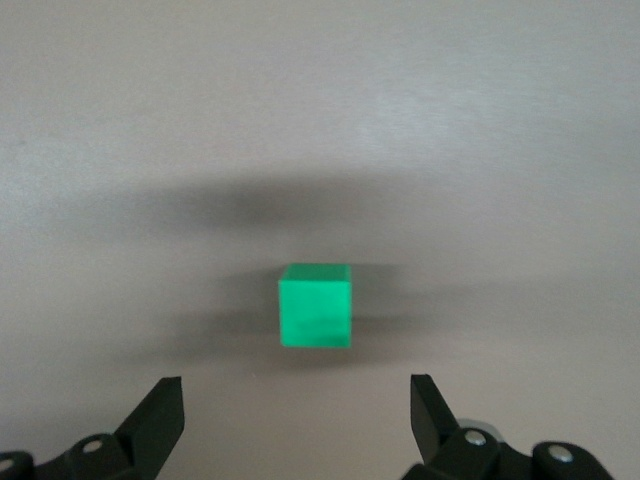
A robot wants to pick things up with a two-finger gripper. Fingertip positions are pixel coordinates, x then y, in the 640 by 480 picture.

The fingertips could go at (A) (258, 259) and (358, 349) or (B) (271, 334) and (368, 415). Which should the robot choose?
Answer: A

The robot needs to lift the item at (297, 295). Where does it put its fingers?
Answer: [[269, 296], [368, 297]]

